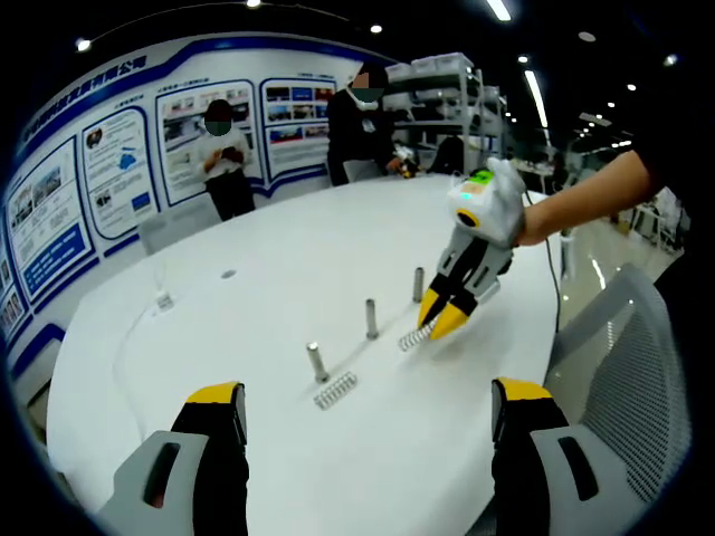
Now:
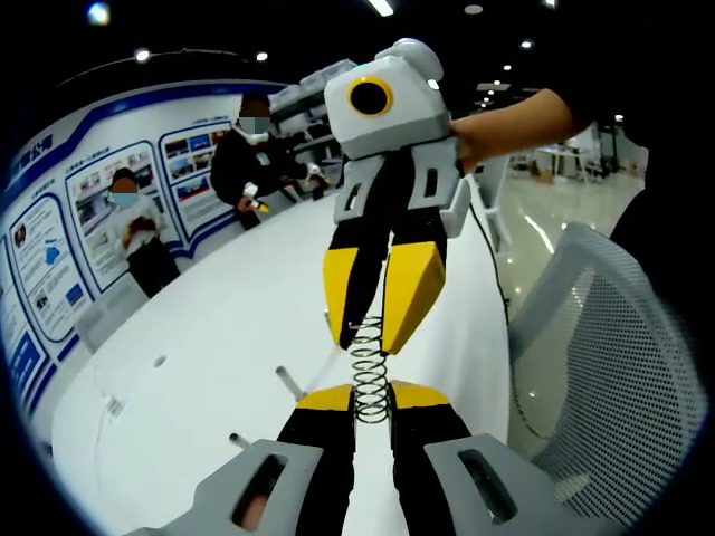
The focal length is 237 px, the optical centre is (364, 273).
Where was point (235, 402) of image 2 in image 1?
[305, 325]
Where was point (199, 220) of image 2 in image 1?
[286, 165]
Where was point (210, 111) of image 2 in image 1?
[316, 67]
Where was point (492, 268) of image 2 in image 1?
[554, 291]
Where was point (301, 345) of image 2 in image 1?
[380, 294]
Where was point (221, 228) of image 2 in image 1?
[306, 178]
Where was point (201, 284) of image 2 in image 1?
[284, 220]
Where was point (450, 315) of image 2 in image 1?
[512, 310]
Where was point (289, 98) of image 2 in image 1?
[398, 75]
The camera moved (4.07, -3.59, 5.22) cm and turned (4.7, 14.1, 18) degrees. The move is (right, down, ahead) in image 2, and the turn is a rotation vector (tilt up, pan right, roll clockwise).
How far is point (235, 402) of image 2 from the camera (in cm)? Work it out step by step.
In image 1: (305, 325)
Lens distortion: too large to triangulate
Depth by eye ≈ 25.2 cm
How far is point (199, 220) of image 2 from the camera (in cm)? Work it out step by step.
In image 1: (286, 165)
Lens distortion: too large to triangulate
Depth by eye ≈ 185.6 cm
